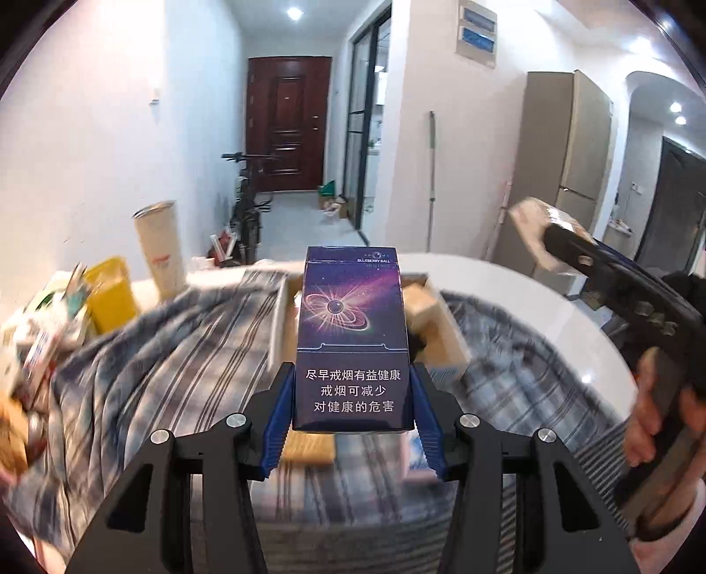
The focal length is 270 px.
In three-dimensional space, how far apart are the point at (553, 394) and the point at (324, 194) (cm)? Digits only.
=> 330.1
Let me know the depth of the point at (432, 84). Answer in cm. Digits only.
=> 116.1
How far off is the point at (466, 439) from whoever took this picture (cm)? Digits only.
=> 6.5
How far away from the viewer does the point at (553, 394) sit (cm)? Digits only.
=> 29.7
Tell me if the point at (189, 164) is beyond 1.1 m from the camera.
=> yes
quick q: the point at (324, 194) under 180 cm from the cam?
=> no
